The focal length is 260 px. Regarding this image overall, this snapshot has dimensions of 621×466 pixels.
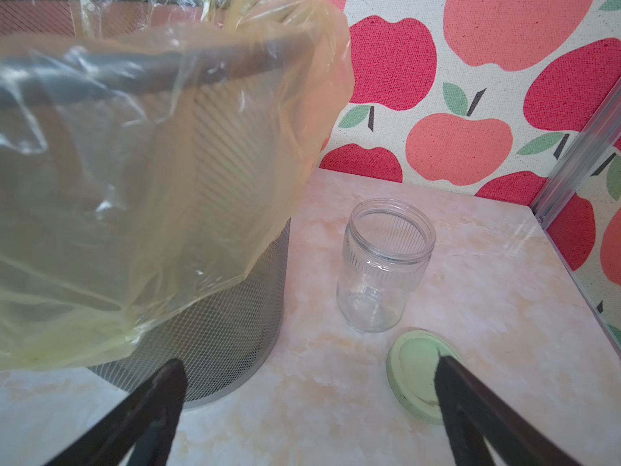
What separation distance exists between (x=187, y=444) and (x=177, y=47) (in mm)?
275

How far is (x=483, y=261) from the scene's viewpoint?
0.399 m

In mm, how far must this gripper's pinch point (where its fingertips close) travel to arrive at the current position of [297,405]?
187

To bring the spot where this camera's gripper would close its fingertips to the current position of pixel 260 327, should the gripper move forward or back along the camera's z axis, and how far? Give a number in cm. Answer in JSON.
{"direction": "forward", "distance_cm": 13.5}

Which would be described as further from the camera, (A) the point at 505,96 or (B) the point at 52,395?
(A) the point at 505,96

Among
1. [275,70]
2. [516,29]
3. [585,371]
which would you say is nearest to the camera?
[275,70]

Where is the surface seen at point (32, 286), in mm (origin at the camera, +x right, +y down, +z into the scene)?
(-80, 14, 74)

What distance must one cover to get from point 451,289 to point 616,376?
172 millimetres

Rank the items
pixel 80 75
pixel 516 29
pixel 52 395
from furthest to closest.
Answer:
pixel 516 29 → pixel 52 395 → pixel 80 75

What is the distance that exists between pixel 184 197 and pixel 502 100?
570 mm

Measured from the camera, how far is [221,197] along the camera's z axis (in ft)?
0.310

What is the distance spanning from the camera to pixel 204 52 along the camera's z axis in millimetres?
71

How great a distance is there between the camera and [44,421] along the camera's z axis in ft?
0.755

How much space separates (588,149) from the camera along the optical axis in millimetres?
461

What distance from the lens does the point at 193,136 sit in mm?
76

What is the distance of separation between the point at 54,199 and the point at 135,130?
0.025 meters

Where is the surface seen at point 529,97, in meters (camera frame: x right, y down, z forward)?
(0.376, -0.217, 0.447)

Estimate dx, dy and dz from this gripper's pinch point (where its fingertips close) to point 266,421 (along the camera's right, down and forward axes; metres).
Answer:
(-0.039, 0.111, 0.144)

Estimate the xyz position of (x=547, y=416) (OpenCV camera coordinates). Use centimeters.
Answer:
(22.9, 16.5, 26.0)

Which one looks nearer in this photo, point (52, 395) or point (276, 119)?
point (276, 119)

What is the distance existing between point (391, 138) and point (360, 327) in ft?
1.242

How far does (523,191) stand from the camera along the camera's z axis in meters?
0.544

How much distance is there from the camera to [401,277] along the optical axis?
0.228m

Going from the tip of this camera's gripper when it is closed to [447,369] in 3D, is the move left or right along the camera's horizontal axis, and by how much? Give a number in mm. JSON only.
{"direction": "right", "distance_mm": 47}

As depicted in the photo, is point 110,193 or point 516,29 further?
point 516,29

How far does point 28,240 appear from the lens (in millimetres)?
66

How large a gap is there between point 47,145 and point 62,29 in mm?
219
